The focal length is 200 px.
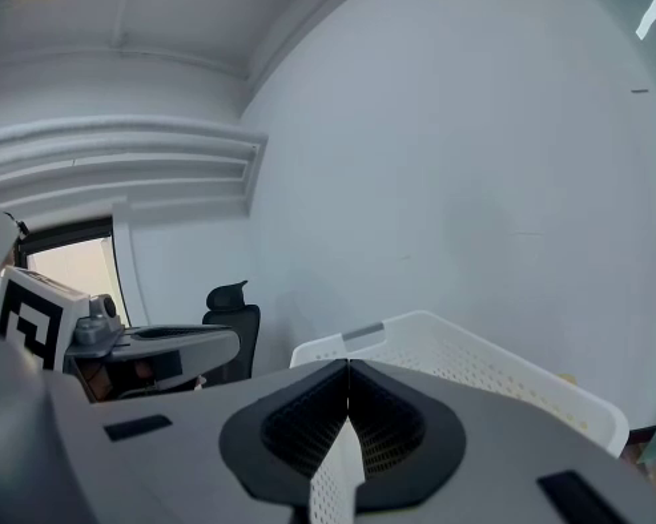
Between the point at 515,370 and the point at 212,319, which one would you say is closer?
the point at 515,370

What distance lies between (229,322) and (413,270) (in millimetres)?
999

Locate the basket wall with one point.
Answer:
[331,496]

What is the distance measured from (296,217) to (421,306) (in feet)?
2.79

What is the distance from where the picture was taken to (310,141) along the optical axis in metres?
1.00

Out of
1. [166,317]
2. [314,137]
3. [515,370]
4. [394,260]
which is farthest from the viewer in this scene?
[166,317]

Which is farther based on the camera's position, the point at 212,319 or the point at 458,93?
the point at 212,319

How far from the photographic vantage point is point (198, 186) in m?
1.39

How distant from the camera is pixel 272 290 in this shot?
157.2cm

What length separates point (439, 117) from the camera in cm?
55.9

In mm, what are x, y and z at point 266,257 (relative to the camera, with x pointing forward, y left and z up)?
(1525, 468, 34)

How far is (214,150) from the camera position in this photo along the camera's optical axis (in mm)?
1210

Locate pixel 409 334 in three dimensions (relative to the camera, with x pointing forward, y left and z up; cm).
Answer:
(35.3, -15.2, -14.0)

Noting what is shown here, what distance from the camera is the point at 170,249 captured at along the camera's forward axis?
50.33 inches

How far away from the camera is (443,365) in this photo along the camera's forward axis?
30.1 centimetres

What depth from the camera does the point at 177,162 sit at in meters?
1.21

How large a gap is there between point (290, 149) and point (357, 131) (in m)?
0.49

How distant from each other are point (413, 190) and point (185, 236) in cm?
151.8
